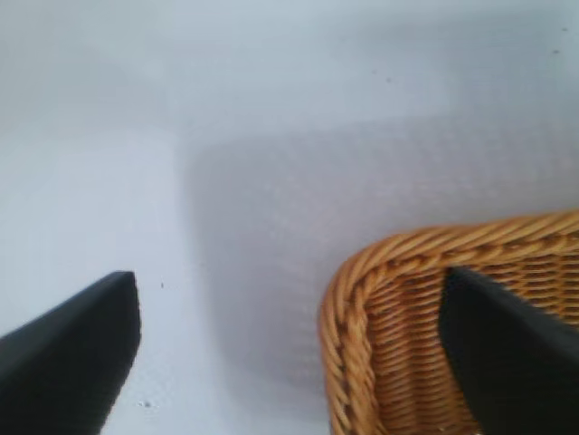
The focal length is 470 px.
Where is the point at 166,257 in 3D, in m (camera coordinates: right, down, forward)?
(-0.075, 0.031, 0.273)

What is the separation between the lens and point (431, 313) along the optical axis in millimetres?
266

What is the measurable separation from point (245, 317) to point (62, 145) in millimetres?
142

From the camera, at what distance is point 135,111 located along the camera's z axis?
0.256 metres

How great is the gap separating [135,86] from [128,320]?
173 millimetres

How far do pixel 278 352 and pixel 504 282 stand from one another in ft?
0.458

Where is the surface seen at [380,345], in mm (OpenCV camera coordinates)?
(48, 80, 265)

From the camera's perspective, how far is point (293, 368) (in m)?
0.290

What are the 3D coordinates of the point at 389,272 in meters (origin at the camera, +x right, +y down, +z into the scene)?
(0.040, 0.028, 0.197)

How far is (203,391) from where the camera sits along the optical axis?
289 mm

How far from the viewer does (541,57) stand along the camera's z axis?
0.855 feet

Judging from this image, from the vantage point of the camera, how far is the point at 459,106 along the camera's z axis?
26.5 cm

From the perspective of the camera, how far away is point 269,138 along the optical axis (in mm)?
264

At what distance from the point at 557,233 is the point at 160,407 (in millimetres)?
242

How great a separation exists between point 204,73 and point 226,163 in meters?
0.050

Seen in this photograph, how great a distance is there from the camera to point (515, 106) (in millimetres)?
266

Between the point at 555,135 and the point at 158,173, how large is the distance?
0.746ft

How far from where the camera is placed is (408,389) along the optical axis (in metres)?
0.275
